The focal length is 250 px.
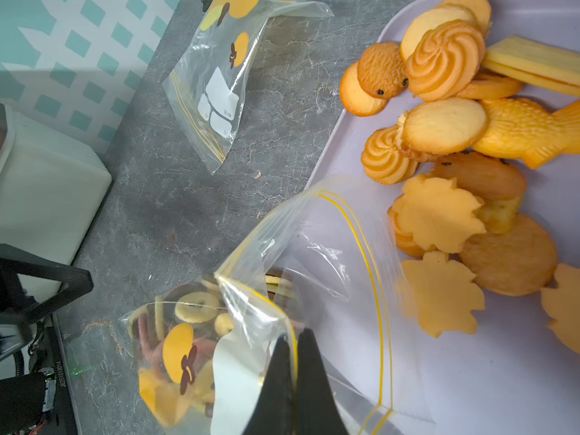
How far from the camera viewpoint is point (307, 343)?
0.284ft

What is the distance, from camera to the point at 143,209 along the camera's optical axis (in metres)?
0.366

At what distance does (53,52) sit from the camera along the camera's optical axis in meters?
0.438

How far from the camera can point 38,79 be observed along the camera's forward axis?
440 mm

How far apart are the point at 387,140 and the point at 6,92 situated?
2.031ft

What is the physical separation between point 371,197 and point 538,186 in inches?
3.63

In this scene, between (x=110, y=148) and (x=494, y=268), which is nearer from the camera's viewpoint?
(x=494, y=268)

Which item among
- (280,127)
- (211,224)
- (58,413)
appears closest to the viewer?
(280,127)

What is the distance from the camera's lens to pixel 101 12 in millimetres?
457

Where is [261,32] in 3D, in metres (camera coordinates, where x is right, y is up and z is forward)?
(-0.025, 0.152, 0.216)

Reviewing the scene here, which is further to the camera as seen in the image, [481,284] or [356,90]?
[356,90]

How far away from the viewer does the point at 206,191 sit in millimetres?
298

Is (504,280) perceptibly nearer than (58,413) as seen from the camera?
Yes

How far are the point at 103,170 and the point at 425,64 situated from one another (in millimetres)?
488

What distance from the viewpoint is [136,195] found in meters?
0.386

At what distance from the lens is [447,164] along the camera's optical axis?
0.485ft

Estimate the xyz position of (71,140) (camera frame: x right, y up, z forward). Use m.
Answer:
(-0.408, 0.134, 0.464)

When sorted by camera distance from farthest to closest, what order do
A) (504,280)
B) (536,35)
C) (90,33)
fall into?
(90,33)
(536,35)
(504,280)

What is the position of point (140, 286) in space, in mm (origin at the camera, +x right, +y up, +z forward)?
(-192, -82, 326)

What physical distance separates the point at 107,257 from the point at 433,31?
0.472m

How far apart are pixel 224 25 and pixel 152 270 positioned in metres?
0.279

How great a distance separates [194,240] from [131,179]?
0.201 meters

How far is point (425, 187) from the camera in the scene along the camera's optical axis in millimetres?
133
